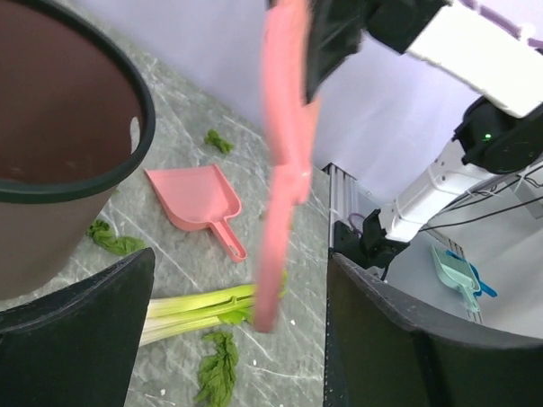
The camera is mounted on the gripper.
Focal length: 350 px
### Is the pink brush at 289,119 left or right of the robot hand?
Right.

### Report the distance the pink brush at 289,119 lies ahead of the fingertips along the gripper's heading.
5.9 cm.

